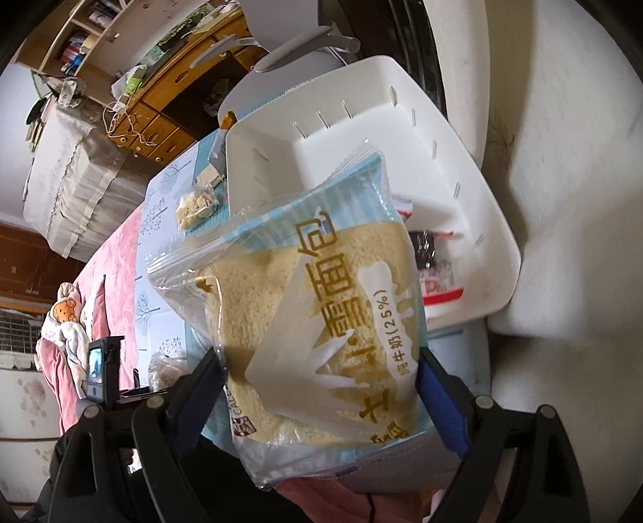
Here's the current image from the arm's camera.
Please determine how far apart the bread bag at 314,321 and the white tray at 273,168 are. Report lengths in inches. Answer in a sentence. A string stretched from the bread bag at 314,321 to the white tray at 273,168 would measure 12.6 inches.
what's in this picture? A black gripper is holding a clear bag of sliced bread with gold Chinese lettering, with a white slotted tray behind it in a bedroom.
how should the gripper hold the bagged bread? Gently, it's soft and squashes easily
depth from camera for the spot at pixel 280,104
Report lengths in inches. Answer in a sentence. The depth of the spot at pixel 280,104 is 11.5 inches.
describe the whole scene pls A black two-jaw gripper holds a plastic bag of bread in front of a white slotted tray that has a few small packets in it. The tray sits on a light blue patterned cloth, with a pink cloth and a doll-like toy off to the left. Further back there's a wooden desk with drawers, a grey chair and some shelves, and the view looks tilted.
